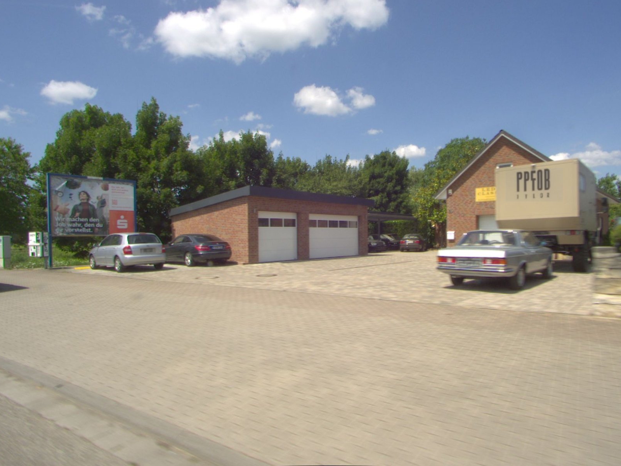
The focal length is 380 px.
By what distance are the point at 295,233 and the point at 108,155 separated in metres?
12.3

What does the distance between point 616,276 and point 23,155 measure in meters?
35.9

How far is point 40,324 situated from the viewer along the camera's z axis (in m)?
6.77

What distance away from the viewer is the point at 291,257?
19.6 metres

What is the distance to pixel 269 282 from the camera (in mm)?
10872

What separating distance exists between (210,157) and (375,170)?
73.8 feet

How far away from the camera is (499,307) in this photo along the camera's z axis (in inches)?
263

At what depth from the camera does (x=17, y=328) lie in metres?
6.54

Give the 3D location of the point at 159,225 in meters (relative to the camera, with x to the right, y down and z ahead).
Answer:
(-9.28, -0.43, 23.93)

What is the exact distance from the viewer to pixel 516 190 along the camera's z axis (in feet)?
39.5

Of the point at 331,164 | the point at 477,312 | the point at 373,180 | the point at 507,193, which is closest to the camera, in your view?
the point at 477,312

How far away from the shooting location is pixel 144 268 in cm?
1611

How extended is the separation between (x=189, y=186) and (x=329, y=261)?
1093cm

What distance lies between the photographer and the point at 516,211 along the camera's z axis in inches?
473

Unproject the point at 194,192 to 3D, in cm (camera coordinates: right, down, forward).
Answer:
(-702, -238, 2353)

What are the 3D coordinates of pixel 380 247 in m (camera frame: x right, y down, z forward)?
(5.34, 1.09, 28.63)

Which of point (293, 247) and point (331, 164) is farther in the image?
point (331, 164)

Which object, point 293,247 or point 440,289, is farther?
point 293,247

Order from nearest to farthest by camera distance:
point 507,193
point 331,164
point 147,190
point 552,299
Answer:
point 552,299 → point 507,193 → point 147,190 → point 331,164

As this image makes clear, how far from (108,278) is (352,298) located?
897 centimetres

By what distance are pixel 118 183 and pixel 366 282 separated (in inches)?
600

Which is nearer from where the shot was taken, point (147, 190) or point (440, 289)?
point (440, 289)

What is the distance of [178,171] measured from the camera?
23.4m
